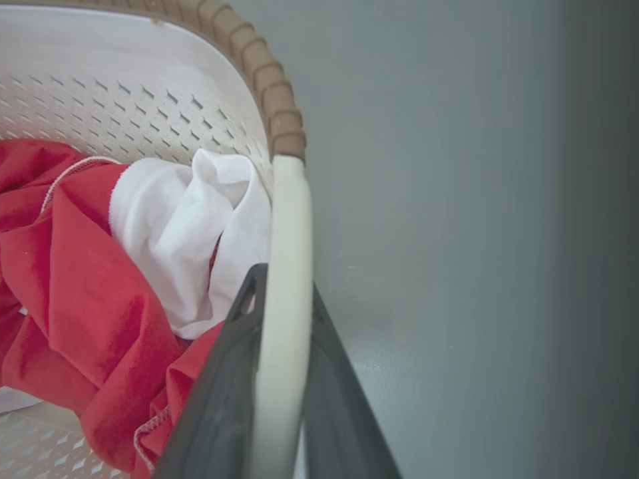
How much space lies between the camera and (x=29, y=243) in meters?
0.134

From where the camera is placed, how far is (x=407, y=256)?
20.2 centimetres

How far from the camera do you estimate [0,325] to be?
0.486ft

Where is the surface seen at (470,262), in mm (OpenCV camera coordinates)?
(90, 14, 202)

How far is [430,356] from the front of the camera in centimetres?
19.3

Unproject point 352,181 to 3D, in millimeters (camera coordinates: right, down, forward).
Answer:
(20, -35, 206)

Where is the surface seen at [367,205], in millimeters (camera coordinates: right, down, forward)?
(29, -20, 205)

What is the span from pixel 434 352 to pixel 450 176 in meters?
0.105

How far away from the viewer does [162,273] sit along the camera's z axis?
14.9 cm

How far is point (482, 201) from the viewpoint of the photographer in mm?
204

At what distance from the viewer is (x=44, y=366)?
0.459ft

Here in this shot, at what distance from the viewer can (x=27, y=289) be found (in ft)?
0.429

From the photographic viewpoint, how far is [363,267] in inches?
7.83
